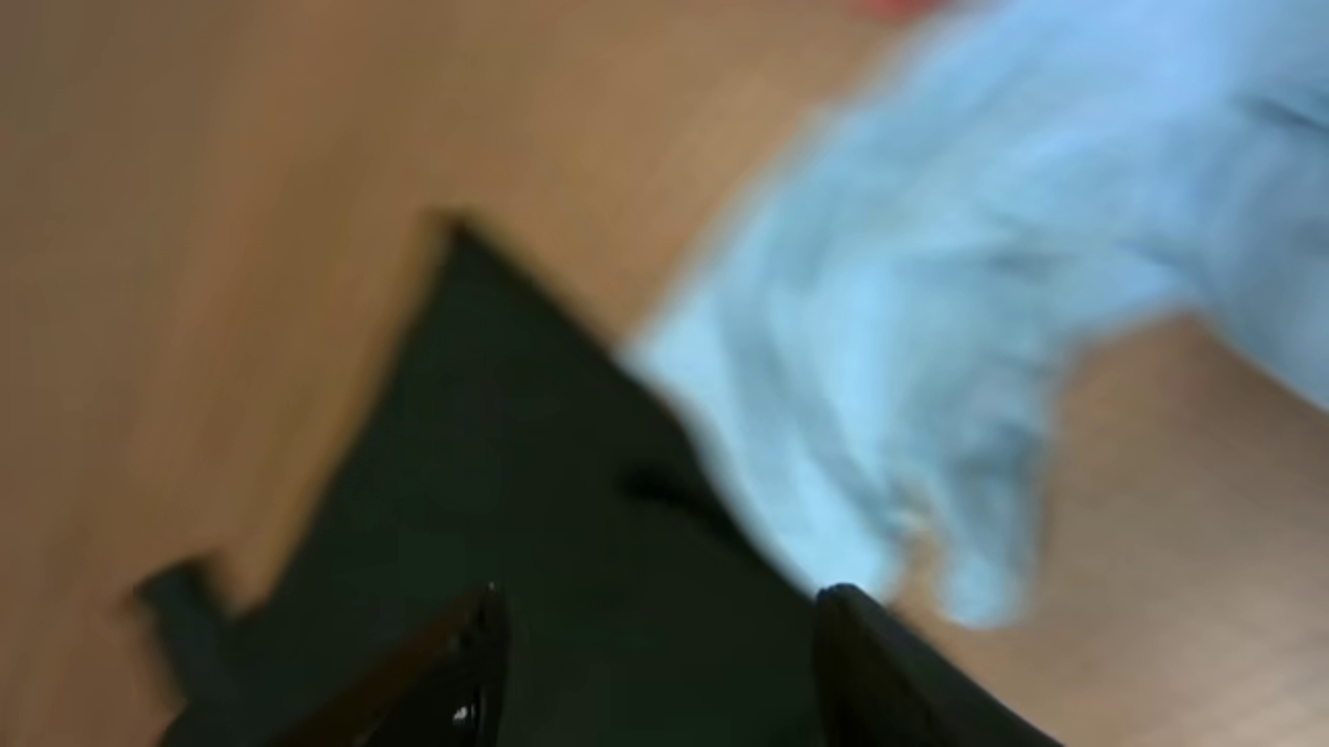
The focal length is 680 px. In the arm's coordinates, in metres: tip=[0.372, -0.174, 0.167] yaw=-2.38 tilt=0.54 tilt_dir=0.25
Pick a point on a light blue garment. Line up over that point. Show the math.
Light blue garment: at (1053, 194)
Going straight down, the gripper lands at: (876, 401)
Error right in the picture ≈ 0.047 m
Error up in the picture ≈ 0.068 m
Picture right, in the arm's axes = (cos(yaw), sin(yaw)) = (cos(-2.38), sin(-2.38)) = (-0.724, -0.690)
Picture up, in the arm's axes = (-sin(yaw), cos(yaw)) = (0.690, -0.724)
Move = error right × picture right + error up × picture up = 0.047 × (-0.724, -0.690) + 0.068 × (0.690, -0.724) = (0.013, -0.082) m
Goal = tip + move = (0.372, -0.174) + (0.013, -0.082) = (0.385, -0.256) m
Distance to move = √(0.013² + (-0.082)²) = 0.083 m
Lined up already (within 0.02 m)? 0.083 ≥ 0.02, so no
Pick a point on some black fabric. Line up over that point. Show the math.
Black fabric: at (520, 484)
Going straight down, the gripper lands at: (876, 401)
Error right in the picture ≈ -0.179 m
Error up in the picture ≈ -0.067 m
Picture right, in the arm's axes = (cos(yaw), sin(yaw)) = (cos(-2.38), sin(-2.38)) = (-0.724, -0.690)
Picture up, in the arm's axes = (-sin(yaw), cos(yaw)) = (0.690, -0.724)
Move = error right × picture right + error up × picture up = -0.179 × (-0.724, -0.690) + (-0.067) × (0.690, -0.724) = (0.083, 0.172) m
Goal = tip + move = (0.372, -0.174) + (0.083, 0.172) = (0.455, -0.002) m
Distance to move = √(0.083² + 0.172²) = 0.191 m
Lined up already (within 0.02 m)? 0.191 ≥ 0.02, so no
